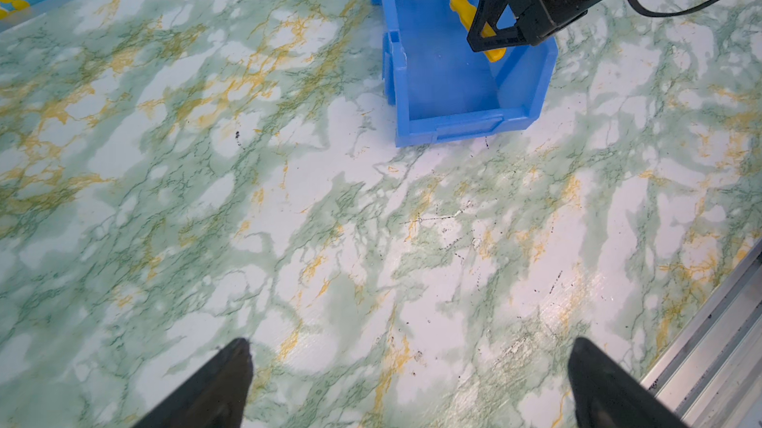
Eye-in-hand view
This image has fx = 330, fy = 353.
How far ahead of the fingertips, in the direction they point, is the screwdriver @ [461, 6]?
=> 0.264 metres
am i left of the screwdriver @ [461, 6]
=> yes
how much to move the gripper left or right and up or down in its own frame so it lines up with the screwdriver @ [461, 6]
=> 0.054 metres to the right, then 0.080 metres up
